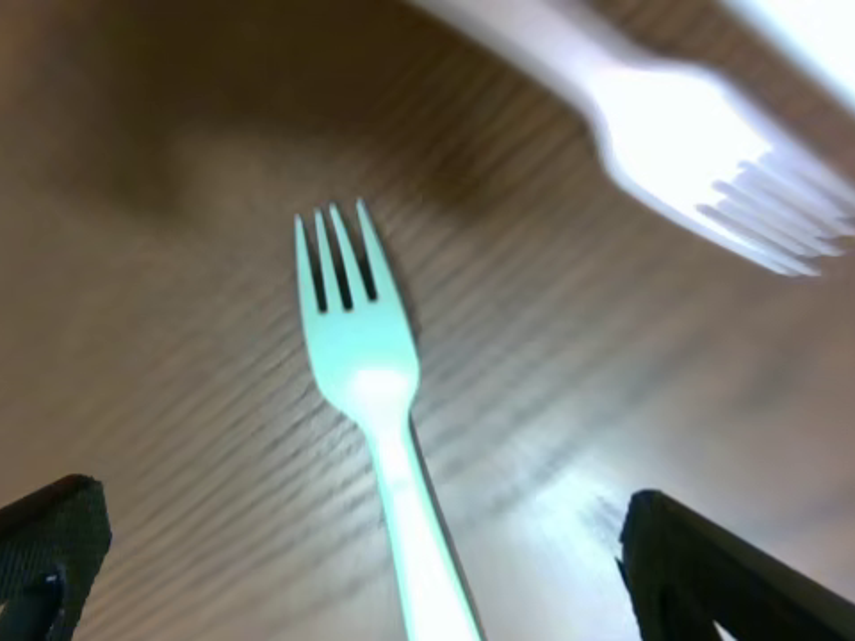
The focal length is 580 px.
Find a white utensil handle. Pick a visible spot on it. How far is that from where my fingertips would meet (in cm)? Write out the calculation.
Where the fingertips would meet: at (358, 530), depth ≈ 9.5 cm
White utensil handle: at (433, 602), depth ≈ 17.2 cm
Ahead = object depth - fingertip depth = 17.2 - 9.5 = 7.7 cm
Right of the fingertips ≈ 2.2 cm
Down from the fingertips ≈ 5.1 cm
Straight-line distance = √(ahead² + right² + down²) = √(7.7² + 2.2² + 5.1²) = 9.5 cm
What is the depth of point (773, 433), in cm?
14.9
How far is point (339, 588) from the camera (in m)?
0.175
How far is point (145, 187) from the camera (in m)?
0.142
